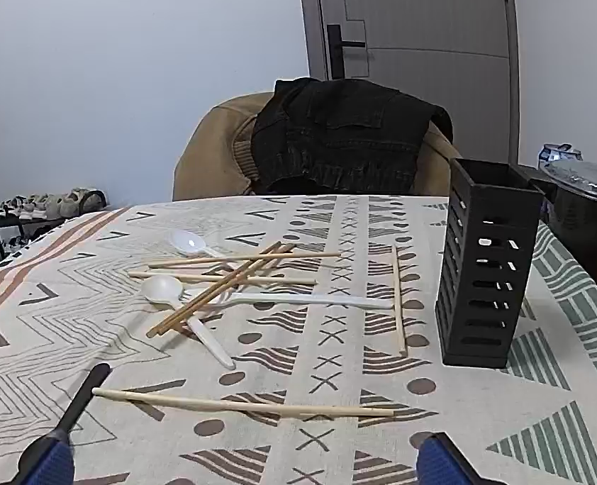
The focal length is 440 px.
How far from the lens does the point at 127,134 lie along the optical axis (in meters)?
1.878

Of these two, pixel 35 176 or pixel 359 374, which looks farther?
pixel 35 176

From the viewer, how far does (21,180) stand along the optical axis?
1994 mm

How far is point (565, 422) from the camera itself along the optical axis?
8.35 inches

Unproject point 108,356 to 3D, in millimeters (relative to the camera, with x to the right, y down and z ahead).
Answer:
(-143, 84, 299)

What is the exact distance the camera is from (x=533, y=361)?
10.64 inches

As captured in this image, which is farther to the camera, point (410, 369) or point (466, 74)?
point (466, 74)

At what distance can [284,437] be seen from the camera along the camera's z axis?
22.5 cm

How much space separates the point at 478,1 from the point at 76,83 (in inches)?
71.78

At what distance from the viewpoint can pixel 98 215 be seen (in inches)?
26.00

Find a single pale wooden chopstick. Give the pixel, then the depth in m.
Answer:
(244, 405), 0.242 m

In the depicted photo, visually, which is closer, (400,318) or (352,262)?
(400,318)

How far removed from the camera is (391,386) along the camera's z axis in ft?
0.846

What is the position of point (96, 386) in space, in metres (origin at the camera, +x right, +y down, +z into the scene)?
(-0.137, 0.096, 0.262)

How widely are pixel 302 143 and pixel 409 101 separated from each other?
0.203m

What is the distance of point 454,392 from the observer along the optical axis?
24.8 cm

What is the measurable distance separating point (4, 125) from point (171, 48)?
3.355ft

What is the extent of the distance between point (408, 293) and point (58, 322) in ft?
1.025
